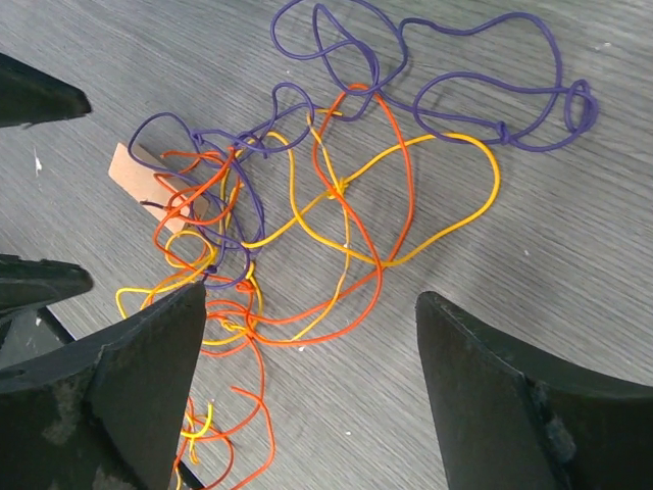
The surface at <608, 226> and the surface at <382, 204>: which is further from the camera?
The surface at <382, 204>.

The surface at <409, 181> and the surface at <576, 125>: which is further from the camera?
The surface at <409, 181>.

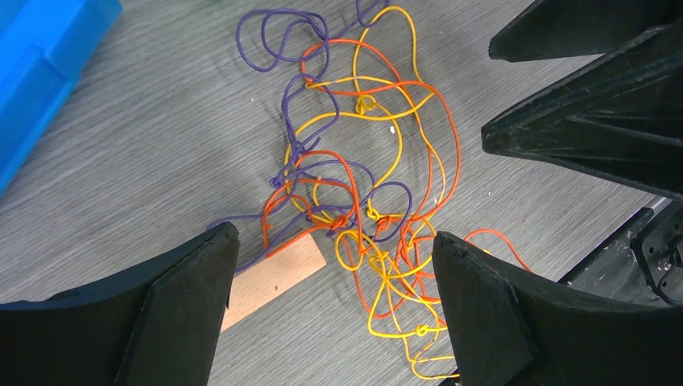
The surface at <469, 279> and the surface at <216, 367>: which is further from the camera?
The surface at <216, 367>.

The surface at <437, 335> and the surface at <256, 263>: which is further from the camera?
The surface at <437, 335>.

